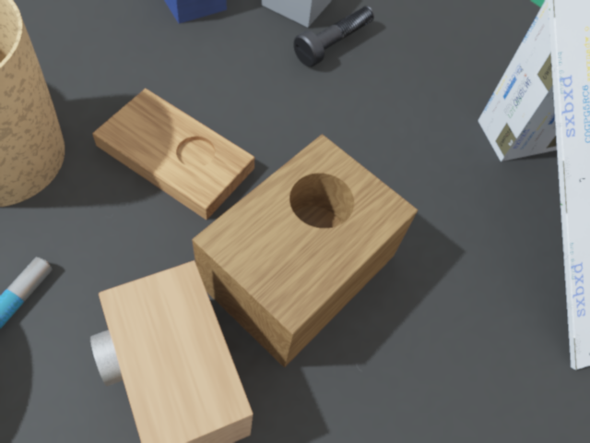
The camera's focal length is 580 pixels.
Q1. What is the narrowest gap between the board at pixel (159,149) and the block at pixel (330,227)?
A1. 0.026 meters.

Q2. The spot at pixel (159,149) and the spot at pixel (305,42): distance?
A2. 0.123 meters.

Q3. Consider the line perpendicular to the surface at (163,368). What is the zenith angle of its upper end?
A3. 0 deg.

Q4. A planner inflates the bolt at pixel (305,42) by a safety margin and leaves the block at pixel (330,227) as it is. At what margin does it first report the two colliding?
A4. 0.093 meters.

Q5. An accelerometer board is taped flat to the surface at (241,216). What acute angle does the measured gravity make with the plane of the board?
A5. 90 deg.

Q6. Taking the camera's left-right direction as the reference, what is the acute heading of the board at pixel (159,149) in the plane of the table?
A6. 35 deg.

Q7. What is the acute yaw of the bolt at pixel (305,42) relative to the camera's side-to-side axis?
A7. 42 deg.

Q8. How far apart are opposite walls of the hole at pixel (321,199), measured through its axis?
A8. 0.032 meters.

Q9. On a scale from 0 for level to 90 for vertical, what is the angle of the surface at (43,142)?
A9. 87 deg.

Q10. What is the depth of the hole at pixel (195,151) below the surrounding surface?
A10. 0.004 meters.

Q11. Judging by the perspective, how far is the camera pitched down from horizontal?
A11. 60 deg.

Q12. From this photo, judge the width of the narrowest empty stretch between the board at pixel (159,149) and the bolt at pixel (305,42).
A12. 0.088 meters.

